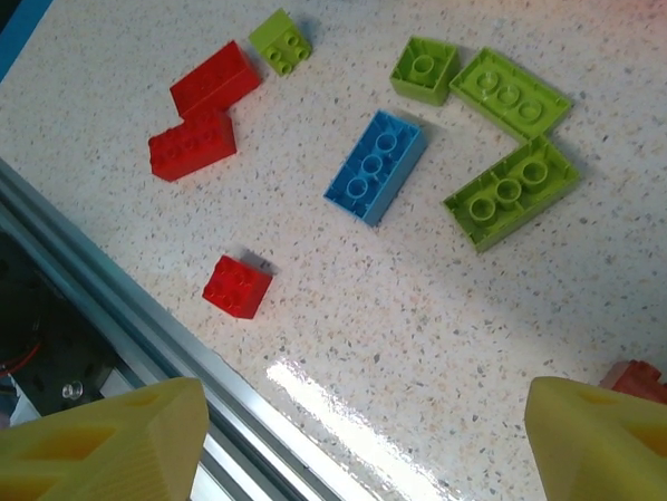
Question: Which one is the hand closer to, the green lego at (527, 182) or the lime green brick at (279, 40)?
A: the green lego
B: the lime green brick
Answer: A

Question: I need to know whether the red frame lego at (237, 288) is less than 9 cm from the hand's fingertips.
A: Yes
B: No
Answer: B

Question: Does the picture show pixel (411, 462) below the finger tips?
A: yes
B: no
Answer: A

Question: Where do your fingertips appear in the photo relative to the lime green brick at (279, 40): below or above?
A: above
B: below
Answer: B

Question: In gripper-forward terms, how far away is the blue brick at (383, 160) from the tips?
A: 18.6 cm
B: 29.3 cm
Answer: A

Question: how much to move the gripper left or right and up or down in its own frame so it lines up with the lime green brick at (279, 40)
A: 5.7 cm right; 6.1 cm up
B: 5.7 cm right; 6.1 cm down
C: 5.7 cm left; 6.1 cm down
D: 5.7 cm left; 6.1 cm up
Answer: D

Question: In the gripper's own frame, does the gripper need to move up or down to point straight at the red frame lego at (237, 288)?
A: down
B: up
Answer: A

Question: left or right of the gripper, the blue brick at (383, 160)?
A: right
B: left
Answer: A

